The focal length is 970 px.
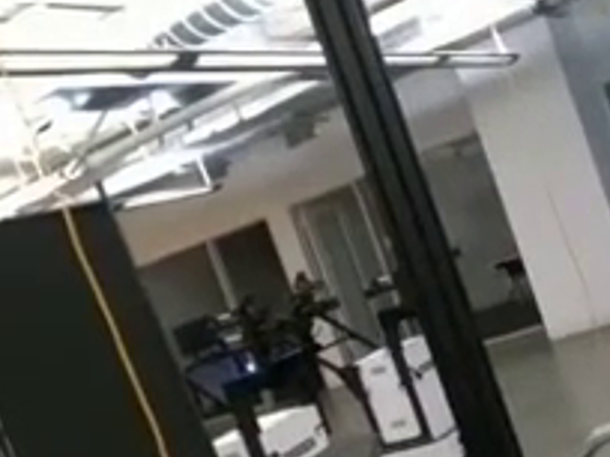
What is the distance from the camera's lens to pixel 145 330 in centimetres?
277.5

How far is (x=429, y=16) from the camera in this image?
5.709 m

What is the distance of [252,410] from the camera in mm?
4373

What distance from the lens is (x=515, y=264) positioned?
18.876 feet

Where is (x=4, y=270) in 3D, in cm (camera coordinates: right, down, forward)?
(-72.8, 11.2, 255.4)

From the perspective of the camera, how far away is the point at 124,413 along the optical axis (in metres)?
2.645

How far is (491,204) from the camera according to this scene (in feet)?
19.132

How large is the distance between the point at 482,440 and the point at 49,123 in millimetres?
4716

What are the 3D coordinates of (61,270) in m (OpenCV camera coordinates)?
(-0.618, 0.116, 2.660)

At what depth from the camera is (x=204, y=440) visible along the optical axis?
2.785 meters

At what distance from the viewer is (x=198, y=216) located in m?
5.607

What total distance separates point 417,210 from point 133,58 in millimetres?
3854

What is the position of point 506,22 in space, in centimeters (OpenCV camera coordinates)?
(122.3, -123.0, 575.3)

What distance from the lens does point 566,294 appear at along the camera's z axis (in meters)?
5.563
